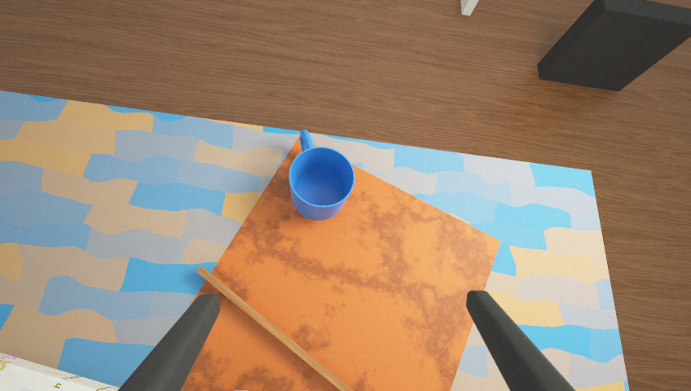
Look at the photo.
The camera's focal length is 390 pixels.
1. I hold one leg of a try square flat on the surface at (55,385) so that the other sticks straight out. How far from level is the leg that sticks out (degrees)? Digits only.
90
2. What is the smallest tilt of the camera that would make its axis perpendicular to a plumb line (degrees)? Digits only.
68
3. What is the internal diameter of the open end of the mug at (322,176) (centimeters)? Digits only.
7.4
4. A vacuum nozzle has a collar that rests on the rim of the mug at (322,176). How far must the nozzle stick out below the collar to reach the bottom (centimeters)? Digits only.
5.7
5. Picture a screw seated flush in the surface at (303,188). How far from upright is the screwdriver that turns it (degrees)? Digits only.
0
